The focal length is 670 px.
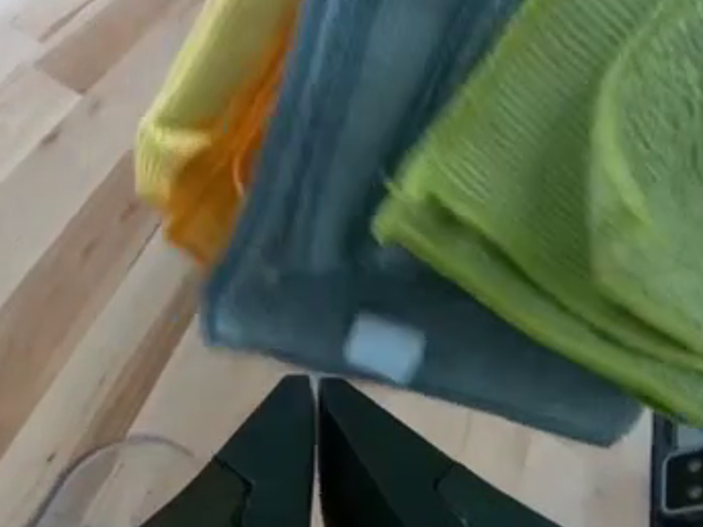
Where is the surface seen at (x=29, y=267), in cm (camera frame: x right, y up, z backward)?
(-17.3, -0.2, -33.9)

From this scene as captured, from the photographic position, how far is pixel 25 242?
0.34 meters

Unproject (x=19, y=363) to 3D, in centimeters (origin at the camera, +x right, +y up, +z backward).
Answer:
(-16.5, -5.0, -31.1)

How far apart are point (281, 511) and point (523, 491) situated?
1.268ft

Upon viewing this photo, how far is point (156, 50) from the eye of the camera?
18.44 inches

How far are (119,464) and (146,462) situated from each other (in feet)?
0.04

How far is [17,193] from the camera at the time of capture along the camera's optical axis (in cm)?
35.8

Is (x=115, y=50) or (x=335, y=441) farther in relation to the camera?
(x=115, y=50)

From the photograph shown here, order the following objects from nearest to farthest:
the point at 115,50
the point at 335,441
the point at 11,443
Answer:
the point at 335,441
the point at 11,443
the point at 115,50

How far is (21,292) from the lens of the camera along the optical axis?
33.0cm

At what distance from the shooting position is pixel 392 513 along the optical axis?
0.07 m

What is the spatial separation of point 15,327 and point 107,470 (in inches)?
3.46

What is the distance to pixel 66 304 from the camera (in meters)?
0.34

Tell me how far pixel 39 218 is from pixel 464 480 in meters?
0.35

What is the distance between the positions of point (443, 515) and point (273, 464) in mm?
20

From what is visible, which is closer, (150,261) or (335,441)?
(335,441)

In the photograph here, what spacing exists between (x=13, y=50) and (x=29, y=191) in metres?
0.11

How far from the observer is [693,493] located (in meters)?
0.43

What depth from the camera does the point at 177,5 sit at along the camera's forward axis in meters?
0.50

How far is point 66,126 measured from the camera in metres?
0.40

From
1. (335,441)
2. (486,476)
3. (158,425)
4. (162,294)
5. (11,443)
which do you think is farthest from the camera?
(486,476)

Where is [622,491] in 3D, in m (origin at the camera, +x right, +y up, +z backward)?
(0.175, -0.149, -0.450)

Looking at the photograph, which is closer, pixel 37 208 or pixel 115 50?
pixel 37 208
